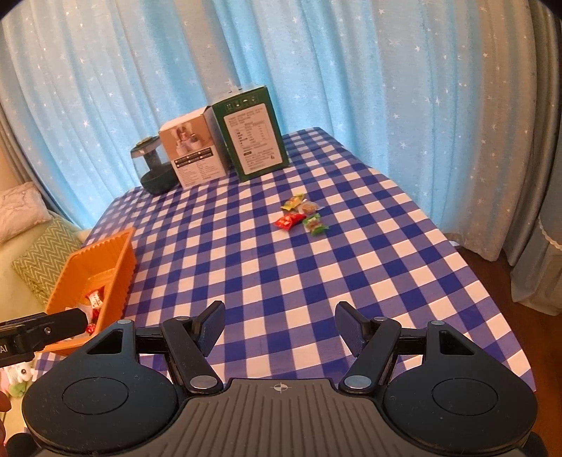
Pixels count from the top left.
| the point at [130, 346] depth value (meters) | 0.067 |
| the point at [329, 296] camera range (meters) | 0.325 |
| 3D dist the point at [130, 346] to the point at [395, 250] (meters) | 0.351 |
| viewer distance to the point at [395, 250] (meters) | 0.348 |
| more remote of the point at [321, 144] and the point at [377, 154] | point at [377, 154] |
